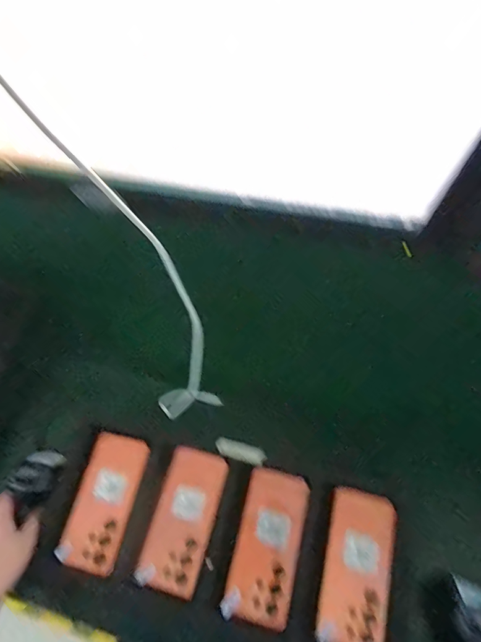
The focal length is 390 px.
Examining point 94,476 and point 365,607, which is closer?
point 365,607

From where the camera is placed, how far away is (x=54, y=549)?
0.52 meters

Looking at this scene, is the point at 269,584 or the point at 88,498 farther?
the point at 88,498

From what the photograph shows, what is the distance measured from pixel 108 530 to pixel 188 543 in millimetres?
116

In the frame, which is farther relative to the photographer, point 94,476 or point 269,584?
point 94,476

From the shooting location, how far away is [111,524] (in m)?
0.54

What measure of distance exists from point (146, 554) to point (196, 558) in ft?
0.23

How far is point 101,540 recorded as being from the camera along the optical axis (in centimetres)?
53.3

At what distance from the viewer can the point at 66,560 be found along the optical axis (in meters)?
0.52

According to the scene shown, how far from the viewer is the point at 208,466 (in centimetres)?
55.6

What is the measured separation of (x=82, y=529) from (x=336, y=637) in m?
0.35

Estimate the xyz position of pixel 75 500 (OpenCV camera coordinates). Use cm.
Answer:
(-23.4, 25.4, 54.9)

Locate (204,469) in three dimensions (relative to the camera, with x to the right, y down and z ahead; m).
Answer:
(-0.051, 0.212, 0.554)

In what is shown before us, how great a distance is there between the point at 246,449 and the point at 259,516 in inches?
3.46

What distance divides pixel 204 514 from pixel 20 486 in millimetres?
258

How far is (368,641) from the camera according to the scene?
1.514ft

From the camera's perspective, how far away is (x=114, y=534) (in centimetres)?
53.9

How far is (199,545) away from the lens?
515 mm

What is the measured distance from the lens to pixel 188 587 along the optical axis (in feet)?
1.62

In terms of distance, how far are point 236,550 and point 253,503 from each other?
6.1cm

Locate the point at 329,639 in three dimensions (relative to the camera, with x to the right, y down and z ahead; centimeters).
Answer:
(10.6, 37.7, 45.7)
